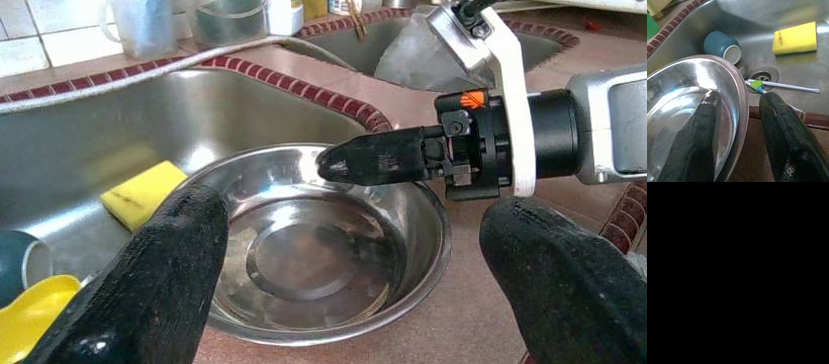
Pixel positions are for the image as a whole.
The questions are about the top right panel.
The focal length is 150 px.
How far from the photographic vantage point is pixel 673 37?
36.7 cm

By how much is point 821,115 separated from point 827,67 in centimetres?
25.4

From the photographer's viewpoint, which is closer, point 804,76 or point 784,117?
point 784,117

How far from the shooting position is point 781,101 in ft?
0.290

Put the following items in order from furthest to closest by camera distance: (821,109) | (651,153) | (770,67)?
(770,67) > (821,109) > (651,153)

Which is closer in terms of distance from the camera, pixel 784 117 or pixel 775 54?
pixel 784 117

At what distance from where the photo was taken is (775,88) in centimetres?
33.6

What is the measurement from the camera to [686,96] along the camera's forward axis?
6.91 inches

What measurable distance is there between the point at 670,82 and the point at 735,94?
9.8 centimetres

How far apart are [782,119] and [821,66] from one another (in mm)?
303

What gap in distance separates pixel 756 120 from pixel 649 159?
0.378 ft

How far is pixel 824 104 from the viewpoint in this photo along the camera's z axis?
0.272 meters

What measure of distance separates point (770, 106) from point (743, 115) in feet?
0.054

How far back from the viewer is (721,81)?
0.144 metres

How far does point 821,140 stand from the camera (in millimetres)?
93

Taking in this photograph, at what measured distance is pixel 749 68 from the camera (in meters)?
0.407

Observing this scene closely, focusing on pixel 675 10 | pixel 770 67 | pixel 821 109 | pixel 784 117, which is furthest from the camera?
pixel 675 10

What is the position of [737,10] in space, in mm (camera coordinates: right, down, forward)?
(-2, -214, 403)

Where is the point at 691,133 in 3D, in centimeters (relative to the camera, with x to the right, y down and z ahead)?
(-1.9, 1.8, 6.2)

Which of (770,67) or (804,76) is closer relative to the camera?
(804,76)

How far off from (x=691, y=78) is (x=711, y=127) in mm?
113

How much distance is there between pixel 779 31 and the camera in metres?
0.394

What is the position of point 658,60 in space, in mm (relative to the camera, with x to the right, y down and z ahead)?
(-180, -69, 333)
